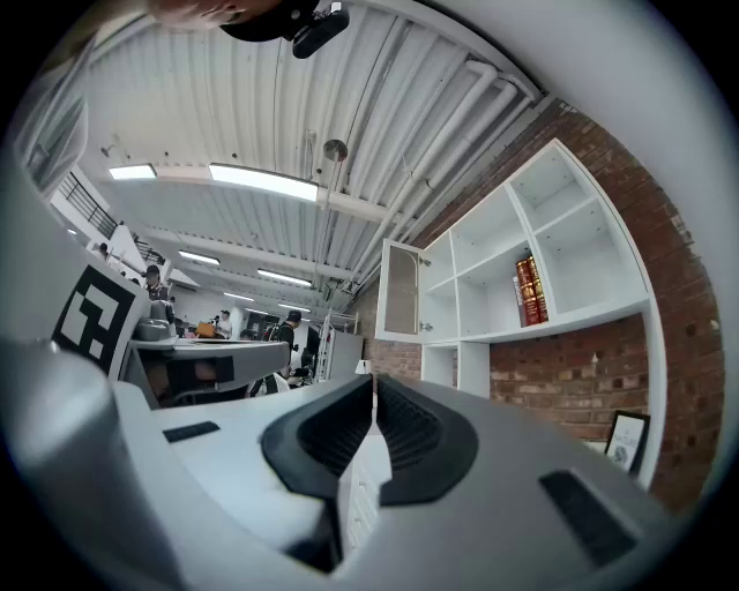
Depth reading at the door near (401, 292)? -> About 1.03 m.
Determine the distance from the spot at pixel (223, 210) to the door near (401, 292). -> About 3.15 m.
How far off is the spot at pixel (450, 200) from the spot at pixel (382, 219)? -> About 0.83 m.
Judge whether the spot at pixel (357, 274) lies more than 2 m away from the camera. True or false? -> True.
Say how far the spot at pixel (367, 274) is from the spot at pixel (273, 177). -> About 2.06 m.
